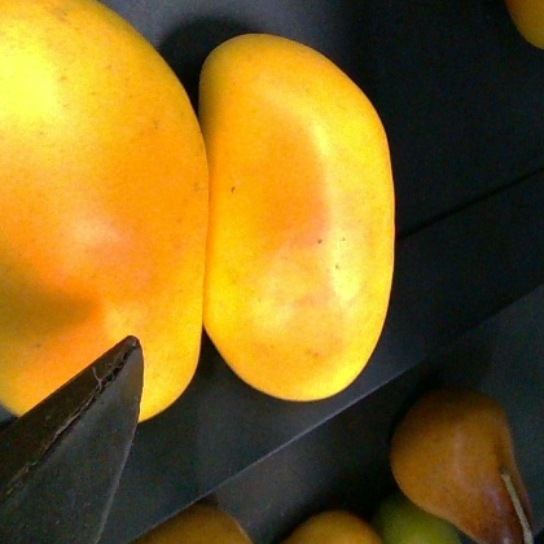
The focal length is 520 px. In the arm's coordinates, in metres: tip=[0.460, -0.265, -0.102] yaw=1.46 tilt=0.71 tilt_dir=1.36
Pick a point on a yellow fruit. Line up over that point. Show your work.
Yellow fruit: pixel (48, 141)
Going straight down, the gripper lands at: (216, 244)
Offset right in the image ≈ -0.032 m
Offset up in the image ≈ 0.038 m
Image right, in the arm's axes = (cos(yaw), sin(yaw)) = (cos(1.46), sin(1.46)) = (0.111, 0.994)
Image up, in the arm's axes = (-sin(yaw), cos(yaw)) = (-0.994, 0.111)
Move = offset right × image right + offset up × image up = -0.032 × (0.111, 0.994) + 0.038 × (-0.994, 0.111) = (-0.041, -0.028) m
Goal = tip + move = (0.460, -0.265) + (-0.041, -0.028) = (0.419, -0.293) m
Length of the move = √((-0.041)² + (-0.028)²) = 0.050 m
Lined up before moving (within 0.02 m)? 0.050 ≥ 0.02, so no
